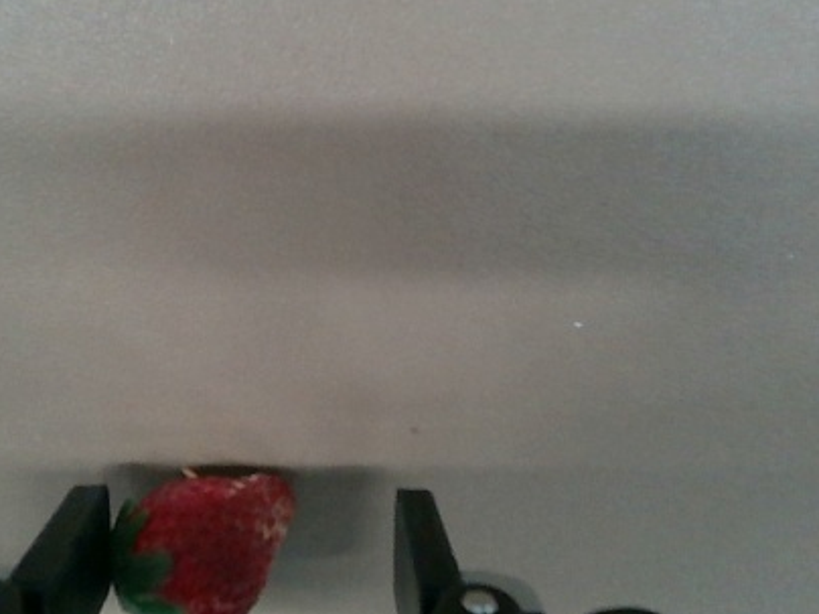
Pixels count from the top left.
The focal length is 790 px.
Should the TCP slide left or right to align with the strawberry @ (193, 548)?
left
